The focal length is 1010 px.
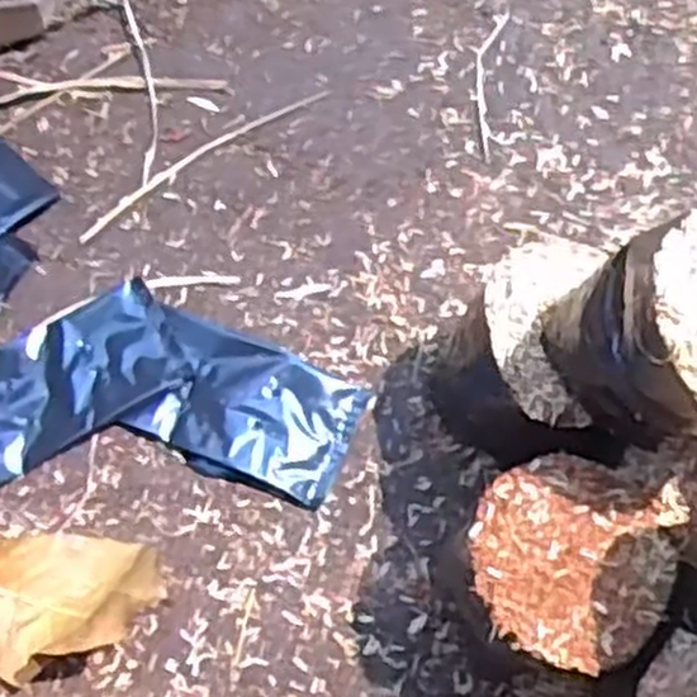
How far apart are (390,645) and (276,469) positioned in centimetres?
11.6

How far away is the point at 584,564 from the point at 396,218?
0.26m

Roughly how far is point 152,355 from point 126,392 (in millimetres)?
27

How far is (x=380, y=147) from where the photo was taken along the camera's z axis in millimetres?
658

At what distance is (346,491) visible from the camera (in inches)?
23.30

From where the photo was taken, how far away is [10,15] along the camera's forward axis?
0.62 meters

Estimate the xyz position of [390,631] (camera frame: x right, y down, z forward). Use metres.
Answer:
(0.023, 0.156, 0.569)

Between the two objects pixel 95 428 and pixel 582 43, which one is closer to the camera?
pixel 95 428

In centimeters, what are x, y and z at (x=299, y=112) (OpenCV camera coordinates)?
(-3.2, -15.5, 66.1)

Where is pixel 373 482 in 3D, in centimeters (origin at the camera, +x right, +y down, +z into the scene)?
(1.4, 7.7, 59.4)

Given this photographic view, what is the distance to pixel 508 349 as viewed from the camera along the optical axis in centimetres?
50.6

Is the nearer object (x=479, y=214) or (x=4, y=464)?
(x=4, y=464)

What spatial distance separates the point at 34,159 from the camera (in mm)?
635

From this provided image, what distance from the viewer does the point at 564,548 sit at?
0.47 m

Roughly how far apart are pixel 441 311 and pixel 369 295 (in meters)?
0.04

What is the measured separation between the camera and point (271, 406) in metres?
0.60

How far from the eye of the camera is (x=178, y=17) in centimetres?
66.9

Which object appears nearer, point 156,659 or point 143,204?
point 156,659

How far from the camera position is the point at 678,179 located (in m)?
0.66

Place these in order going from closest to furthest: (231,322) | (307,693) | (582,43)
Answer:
(307,693) < (231,322) < (582,43)

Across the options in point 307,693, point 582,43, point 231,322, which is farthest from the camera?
point 582,43

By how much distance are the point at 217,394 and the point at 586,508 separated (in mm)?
228

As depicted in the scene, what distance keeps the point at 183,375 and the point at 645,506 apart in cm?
27.1
